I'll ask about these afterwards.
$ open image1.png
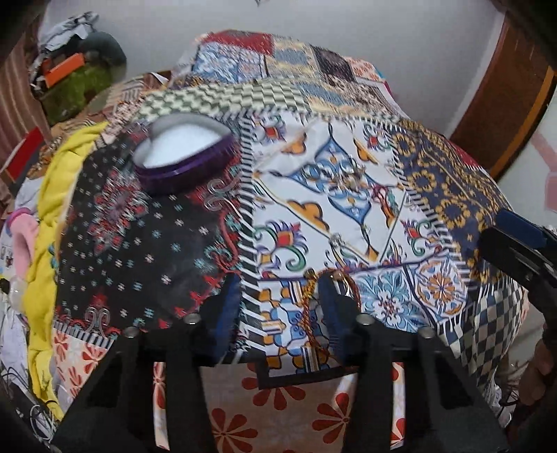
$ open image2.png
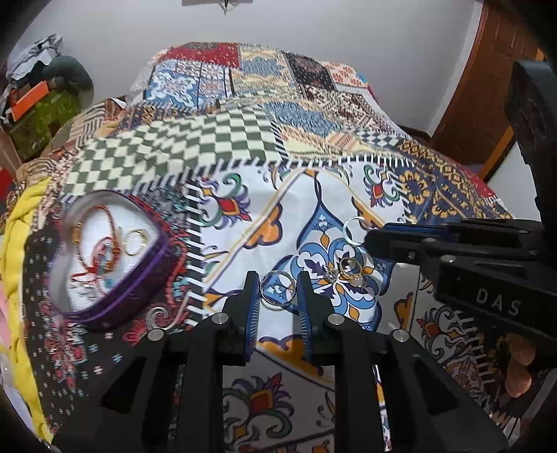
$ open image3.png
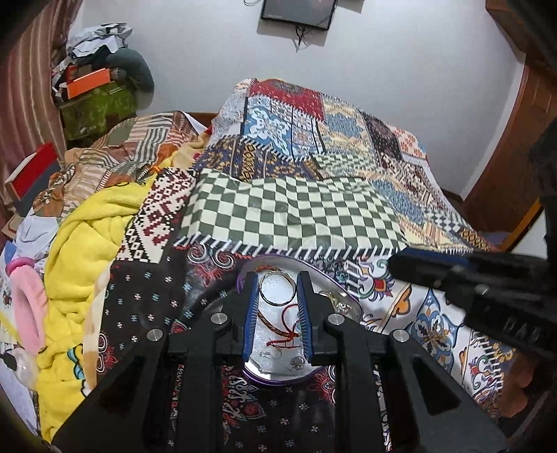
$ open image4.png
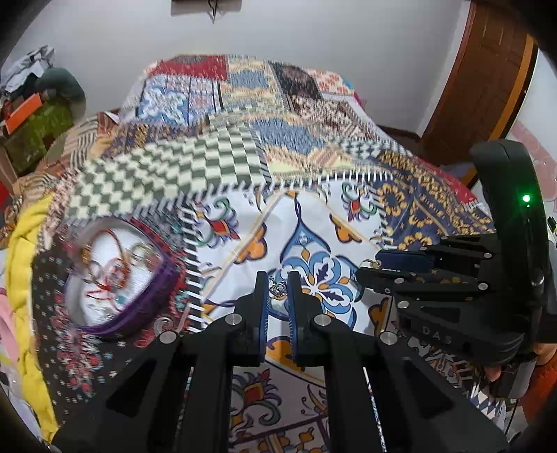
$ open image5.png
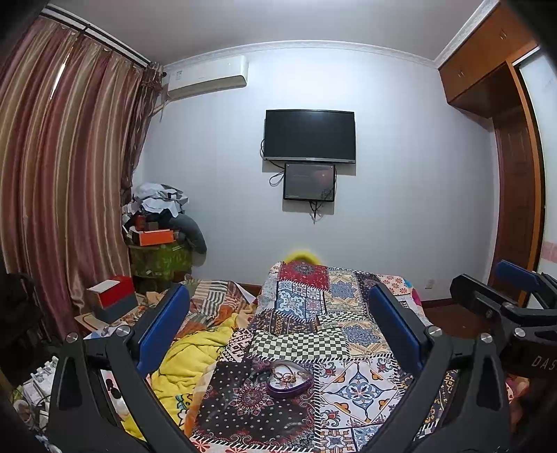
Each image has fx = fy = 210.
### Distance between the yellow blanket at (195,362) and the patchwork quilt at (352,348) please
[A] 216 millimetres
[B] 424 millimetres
B

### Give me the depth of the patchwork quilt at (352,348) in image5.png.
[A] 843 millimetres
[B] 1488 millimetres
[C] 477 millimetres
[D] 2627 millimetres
C

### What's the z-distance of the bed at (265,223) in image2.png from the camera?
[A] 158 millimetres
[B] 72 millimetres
A

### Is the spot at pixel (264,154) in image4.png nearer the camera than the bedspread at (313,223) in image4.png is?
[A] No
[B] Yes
A

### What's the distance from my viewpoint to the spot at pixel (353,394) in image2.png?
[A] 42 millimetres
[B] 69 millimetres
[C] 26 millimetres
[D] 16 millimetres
A

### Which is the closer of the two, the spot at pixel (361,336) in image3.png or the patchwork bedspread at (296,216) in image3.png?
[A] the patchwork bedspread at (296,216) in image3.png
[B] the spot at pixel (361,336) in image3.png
B

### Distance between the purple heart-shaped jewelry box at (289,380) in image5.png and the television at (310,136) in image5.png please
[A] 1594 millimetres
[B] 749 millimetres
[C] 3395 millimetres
A

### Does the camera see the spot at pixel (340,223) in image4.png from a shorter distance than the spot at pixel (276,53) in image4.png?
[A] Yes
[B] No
A

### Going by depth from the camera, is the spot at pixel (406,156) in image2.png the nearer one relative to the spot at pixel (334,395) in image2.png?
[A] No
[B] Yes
A

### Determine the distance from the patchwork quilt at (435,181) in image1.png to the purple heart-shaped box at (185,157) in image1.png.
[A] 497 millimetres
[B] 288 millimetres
B

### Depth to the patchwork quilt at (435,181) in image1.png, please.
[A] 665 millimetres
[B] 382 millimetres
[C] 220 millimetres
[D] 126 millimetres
C

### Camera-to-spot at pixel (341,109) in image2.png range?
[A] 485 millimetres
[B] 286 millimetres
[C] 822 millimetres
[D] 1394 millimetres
A

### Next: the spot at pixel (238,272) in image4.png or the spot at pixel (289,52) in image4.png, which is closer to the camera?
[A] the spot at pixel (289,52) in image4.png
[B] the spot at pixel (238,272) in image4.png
B

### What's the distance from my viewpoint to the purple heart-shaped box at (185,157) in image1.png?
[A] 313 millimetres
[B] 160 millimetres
B

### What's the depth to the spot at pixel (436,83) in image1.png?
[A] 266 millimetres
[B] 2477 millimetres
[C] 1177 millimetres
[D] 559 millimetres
C

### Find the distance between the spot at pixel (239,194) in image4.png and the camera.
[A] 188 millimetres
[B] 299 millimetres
A

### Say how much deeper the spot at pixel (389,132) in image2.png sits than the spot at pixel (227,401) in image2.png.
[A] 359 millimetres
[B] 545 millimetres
A

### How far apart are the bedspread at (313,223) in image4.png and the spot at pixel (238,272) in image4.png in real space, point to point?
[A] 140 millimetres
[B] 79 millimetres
B

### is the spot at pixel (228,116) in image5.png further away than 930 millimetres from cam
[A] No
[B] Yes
B

